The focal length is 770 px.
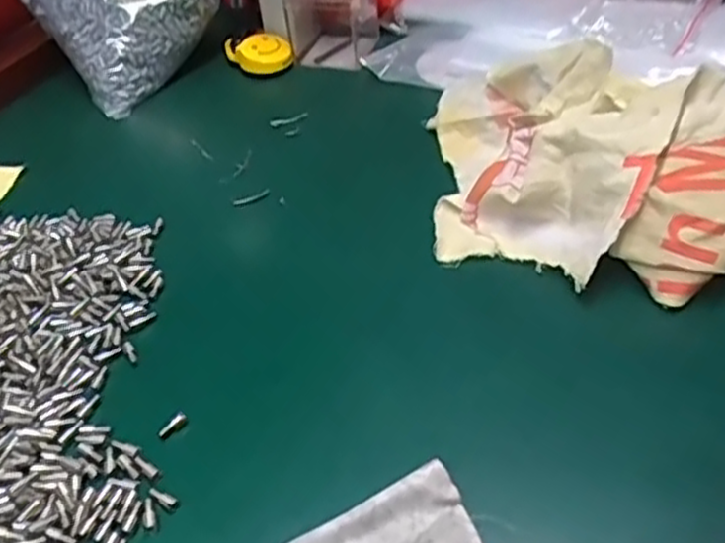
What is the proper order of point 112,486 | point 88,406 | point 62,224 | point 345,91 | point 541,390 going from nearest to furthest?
1. point 112,486
2. point 88,406
3. point 541,390
4. point 62,224
5. point 345,91

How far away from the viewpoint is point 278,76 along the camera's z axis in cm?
60.8

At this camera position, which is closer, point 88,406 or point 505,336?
point 88,406

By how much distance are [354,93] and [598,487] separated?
328 mm

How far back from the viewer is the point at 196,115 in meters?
0.607

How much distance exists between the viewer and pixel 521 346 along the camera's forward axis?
39.7cm

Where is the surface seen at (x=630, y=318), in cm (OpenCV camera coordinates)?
(12.9, 2.3, 37.0)

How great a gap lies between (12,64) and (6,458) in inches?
15.12

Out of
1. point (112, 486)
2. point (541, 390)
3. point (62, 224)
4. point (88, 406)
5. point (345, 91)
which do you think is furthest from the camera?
point (345, 91)

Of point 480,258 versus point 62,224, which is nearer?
point 480,258

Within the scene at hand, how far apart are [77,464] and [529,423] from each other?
0.731 ft

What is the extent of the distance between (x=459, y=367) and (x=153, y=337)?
24.6cm

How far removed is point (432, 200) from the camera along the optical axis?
456 mm

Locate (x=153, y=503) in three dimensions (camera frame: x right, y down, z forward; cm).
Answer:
(-8.5, 9.4, 31.4)

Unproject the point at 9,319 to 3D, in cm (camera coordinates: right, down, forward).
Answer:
(-18.1, 2.5, 39.5)

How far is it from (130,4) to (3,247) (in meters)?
0.238

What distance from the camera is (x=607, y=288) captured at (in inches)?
14.72

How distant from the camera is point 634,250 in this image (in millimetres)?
371

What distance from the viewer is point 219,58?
0.623m

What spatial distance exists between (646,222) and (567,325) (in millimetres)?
62

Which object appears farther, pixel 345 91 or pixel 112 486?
pixel 345 91

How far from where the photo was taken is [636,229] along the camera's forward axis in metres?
0.369

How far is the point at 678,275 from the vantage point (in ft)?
1.189
